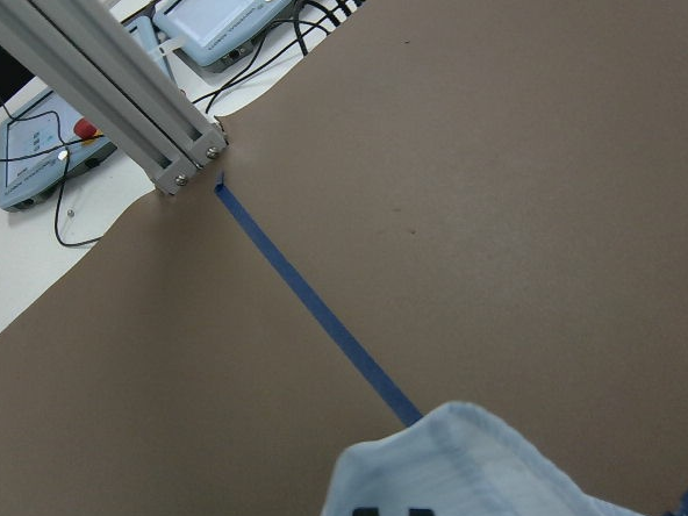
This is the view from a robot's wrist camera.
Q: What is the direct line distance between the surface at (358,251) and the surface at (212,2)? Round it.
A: 23 inches
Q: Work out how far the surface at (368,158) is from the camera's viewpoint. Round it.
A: 15 inches
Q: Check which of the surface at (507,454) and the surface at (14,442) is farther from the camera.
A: The surface at (14,442)
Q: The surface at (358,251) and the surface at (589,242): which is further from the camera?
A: The surface at (358,251)
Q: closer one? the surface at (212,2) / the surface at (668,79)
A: The surface at (668,79)
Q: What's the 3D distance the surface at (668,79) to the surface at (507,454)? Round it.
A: 9 inches
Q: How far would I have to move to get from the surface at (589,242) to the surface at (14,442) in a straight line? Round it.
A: 16 inches
